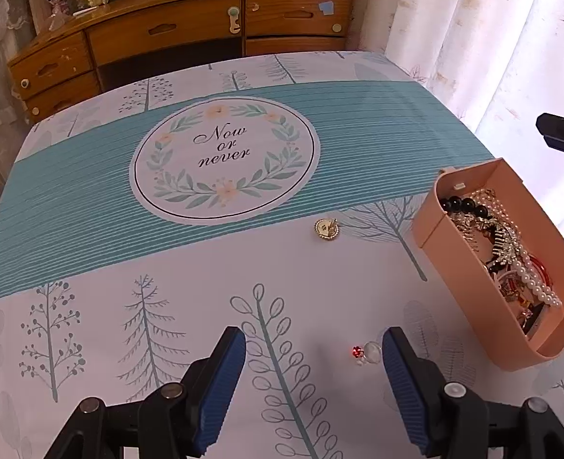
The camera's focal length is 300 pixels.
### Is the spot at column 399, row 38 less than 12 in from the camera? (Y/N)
N

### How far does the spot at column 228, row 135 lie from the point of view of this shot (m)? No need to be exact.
0.31 m

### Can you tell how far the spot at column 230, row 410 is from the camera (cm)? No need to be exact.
16 cm

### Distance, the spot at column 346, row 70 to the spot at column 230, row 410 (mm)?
475 mm

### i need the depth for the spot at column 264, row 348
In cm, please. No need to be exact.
19 cm

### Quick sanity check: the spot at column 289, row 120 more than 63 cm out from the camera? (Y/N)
N

